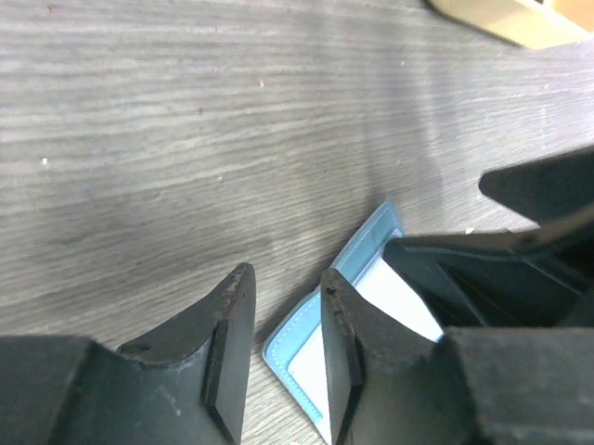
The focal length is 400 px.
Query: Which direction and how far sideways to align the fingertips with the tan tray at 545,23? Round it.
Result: right 6 in
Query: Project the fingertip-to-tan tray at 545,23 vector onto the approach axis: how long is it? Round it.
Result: 7 in
